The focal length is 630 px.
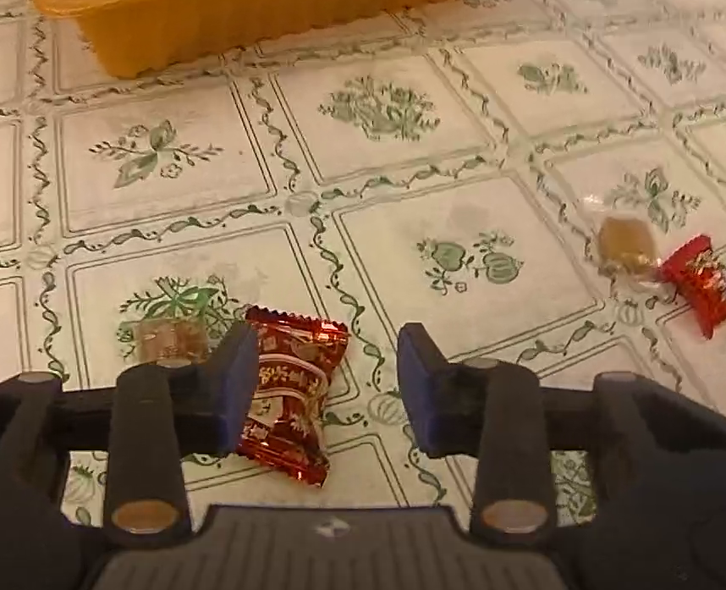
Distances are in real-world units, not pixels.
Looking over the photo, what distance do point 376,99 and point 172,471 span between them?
237 mm

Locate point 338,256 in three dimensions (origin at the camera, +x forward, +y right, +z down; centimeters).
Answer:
(23.0, -0.9, -1.4)

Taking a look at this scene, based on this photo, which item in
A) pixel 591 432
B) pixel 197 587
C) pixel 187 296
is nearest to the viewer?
pixel 197 587

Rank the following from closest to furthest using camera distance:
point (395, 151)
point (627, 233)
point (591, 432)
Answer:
point (591, 432), point (627, 233), point (395, 151)

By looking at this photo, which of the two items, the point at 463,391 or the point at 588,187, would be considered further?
the point at 588,187

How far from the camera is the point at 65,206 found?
0.23 metres

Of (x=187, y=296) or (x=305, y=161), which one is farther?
(x=305, y=161)

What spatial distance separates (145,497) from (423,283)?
0.17 metres

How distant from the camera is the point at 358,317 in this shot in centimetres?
21.7

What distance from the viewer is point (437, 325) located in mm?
218

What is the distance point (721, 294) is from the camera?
0.724 ft

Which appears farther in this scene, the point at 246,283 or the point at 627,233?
the point at 627,233

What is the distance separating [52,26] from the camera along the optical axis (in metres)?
0.28

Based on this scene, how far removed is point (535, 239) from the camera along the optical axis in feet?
0.80

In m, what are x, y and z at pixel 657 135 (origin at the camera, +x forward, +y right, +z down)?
(0.295, 0.153, -0.077)

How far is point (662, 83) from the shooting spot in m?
0.32

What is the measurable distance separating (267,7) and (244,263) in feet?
0.42

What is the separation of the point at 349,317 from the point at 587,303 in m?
0.09

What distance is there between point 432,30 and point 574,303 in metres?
0.18

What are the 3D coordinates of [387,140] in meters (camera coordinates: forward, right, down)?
(0.266, 0.011, -0.066)

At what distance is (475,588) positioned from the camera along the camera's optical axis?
5.6 cm

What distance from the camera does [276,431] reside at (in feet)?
0.57

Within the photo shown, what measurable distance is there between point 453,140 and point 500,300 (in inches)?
3.27
